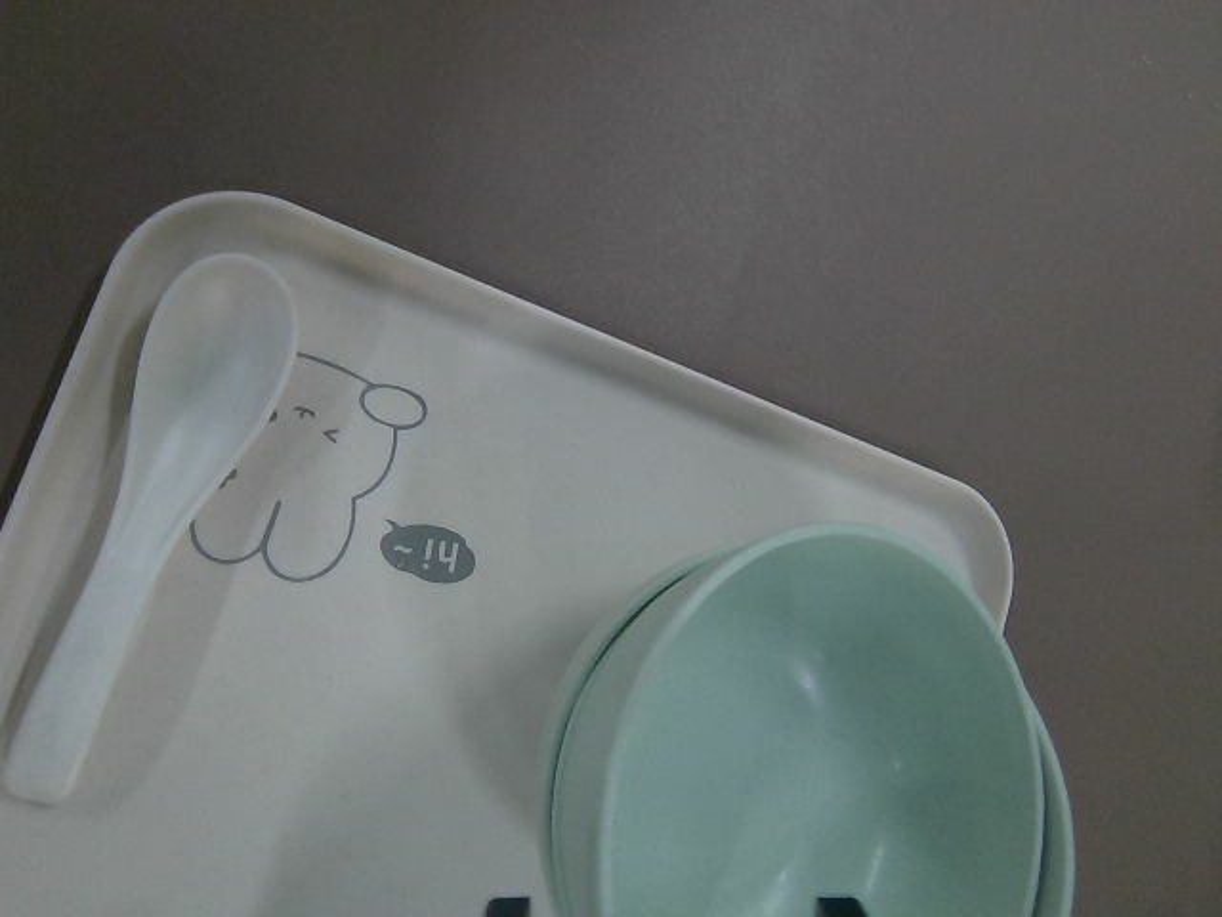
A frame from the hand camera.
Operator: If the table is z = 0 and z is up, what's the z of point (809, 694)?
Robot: 1.6 centimeters
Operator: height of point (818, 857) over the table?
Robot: 1.6 centimeters
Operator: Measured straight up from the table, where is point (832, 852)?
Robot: 1.6 centimeters
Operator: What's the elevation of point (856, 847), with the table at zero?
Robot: 1.6 centimeters
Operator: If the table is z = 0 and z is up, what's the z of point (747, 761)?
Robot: 1.5 centimeters
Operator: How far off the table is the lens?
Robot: 27.1 centimeters
